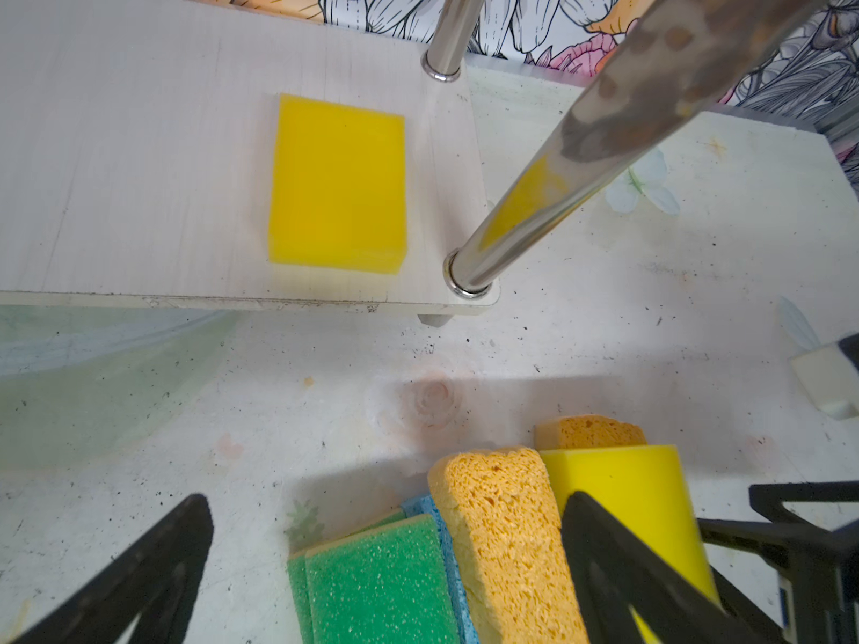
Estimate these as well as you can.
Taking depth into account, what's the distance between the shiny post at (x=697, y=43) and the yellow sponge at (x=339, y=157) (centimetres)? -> Close to 14.7 cm.
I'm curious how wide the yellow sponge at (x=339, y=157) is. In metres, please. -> It's about 0.068 m across.
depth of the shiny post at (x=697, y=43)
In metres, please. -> 0.090 m from the camera.
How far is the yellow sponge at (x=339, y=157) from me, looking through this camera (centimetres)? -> Roughly 19.4 cm.
